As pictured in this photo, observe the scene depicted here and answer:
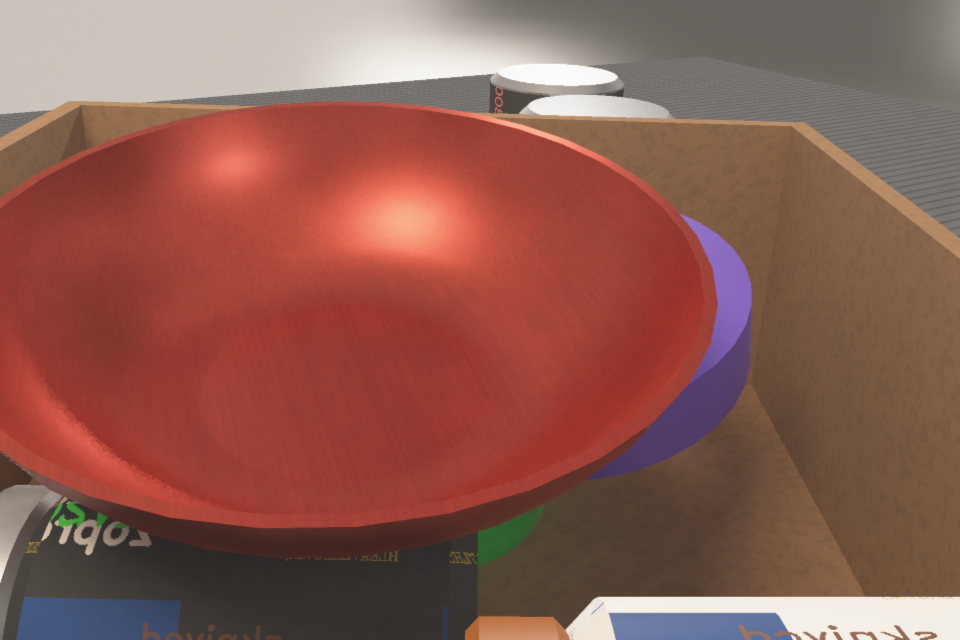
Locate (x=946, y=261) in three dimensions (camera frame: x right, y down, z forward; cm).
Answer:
(12.5, -1.6, 26.9)

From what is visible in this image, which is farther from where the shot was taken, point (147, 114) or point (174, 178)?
point (147, 114)

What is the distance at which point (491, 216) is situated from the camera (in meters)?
0.294

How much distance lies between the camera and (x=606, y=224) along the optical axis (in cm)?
27.2

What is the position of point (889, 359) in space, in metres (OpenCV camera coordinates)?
(0.124, 0.012, 0.304)

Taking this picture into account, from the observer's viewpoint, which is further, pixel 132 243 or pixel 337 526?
pixel 132 243

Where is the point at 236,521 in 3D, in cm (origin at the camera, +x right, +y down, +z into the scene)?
(-3.9, 3.3, 16.2)

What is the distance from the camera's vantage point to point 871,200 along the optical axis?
321mm

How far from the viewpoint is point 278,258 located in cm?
29.2

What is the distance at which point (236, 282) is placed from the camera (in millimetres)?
284

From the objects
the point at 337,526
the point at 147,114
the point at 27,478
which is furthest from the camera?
the point at 147,114

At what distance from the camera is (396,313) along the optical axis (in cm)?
28.2

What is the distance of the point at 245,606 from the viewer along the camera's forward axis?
8.13 inches

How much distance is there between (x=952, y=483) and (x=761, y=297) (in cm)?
17.9

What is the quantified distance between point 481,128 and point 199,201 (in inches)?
3.33

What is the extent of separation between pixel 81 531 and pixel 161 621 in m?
0.029

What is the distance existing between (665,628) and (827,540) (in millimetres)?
232

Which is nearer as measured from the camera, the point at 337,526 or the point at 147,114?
the point at 337,526

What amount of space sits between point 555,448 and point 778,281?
0.727 feet

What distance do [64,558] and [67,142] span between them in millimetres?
224

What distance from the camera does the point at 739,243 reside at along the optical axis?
0.423 m

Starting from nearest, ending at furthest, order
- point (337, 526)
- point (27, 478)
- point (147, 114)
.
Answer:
point (337, 526), point (27, 478), point (147, 114)

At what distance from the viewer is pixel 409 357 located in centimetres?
26.5
